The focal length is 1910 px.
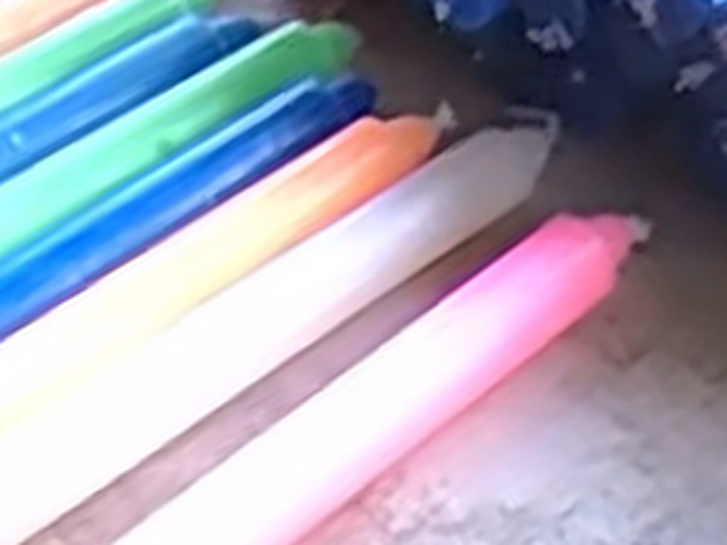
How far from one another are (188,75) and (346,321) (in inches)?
3.83

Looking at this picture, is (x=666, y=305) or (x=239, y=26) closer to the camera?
(x=666, y=305)

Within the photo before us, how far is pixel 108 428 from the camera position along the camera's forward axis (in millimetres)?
431

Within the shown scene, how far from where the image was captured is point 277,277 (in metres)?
0.467

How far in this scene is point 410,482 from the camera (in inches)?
17.13

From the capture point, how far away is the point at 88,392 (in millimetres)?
434

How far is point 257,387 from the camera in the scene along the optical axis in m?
0.450

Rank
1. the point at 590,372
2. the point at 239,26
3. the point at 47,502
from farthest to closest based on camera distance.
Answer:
1. the point at 239,26
2. the point at 590,372
3. the point at 47,502

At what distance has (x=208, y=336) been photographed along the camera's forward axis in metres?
0.453

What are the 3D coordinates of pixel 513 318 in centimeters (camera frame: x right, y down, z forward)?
(3.5, 1.1, 45.8)

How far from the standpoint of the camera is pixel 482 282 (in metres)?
0.462

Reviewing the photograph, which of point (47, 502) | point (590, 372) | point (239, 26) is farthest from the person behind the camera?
point (239, 26)

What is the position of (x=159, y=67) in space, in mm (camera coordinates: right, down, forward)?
(-56, -57, 527)

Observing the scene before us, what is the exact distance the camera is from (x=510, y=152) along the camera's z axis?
51.3 centimetres

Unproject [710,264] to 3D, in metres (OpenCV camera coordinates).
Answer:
(0.088, -0.002, 0.494)

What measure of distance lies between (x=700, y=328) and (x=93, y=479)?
15.6cm

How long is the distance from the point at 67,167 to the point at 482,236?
0.108 m

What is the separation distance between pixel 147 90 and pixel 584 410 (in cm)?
15.2

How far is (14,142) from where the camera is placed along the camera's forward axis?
0.498 meters

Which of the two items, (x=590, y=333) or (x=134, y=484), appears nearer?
(x=134, y=484)

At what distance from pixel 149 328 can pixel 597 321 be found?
4.43 inches

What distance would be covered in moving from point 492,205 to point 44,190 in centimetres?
11.6

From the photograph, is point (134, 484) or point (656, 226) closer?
point (134, 484)
